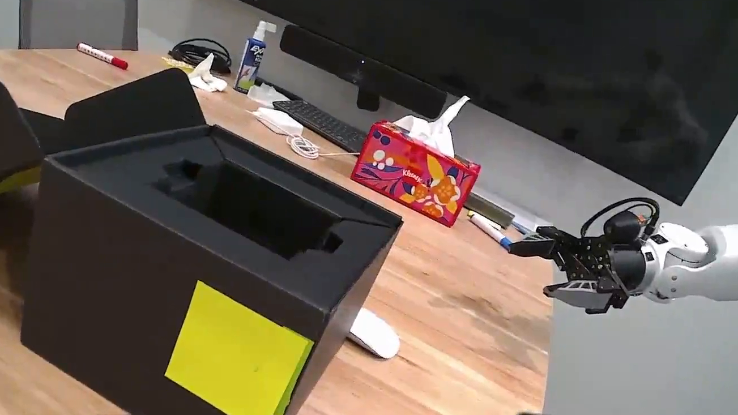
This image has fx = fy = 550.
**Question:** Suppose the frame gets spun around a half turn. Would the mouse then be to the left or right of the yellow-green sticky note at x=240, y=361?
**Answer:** left

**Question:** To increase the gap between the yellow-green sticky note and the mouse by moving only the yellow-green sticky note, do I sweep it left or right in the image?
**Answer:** left

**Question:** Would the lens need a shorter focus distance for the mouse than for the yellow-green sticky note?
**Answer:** no

